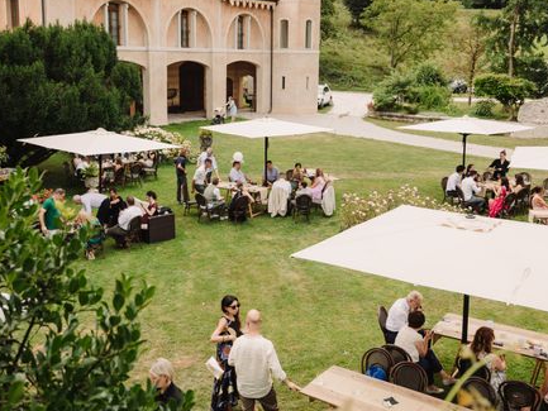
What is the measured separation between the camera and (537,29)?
4024 centimetres

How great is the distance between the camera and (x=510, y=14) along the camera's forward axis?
131 ft

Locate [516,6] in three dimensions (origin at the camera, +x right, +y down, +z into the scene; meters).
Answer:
(15.81, -12.95, 39.73)

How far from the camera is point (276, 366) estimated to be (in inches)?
268

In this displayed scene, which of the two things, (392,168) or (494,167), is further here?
(392,168)

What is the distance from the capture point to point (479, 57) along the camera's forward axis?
45.2 m

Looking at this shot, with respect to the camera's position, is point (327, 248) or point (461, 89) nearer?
point (327, 248)

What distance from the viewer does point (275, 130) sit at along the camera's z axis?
55.6 ft

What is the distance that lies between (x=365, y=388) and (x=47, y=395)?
506 centimetres

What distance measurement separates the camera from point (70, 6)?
86.7 ft

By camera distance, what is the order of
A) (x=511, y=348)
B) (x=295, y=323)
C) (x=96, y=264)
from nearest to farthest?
(x=511, y=348)
(x=295, y=323)
(x=96, y=264)

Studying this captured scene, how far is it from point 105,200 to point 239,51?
2412cm

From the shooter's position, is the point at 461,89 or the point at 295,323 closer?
the point at 295,323

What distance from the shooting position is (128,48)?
2995 cm

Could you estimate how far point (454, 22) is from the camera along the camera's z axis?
50.3 metres

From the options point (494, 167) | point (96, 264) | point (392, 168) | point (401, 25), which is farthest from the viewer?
point (401, 25)

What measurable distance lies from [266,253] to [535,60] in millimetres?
34955

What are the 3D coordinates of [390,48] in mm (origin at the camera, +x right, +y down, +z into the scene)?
(9938, -13421, 51952)

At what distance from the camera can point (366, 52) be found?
2408 inches

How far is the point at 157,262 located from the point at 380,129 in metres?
23.2

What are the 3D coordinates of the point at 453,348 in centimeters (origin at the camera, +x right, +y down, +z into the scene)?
(275, 218, 963)

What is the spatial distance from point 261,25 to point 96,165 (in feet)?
68.0

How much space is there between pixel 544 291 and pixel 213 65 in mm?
30342
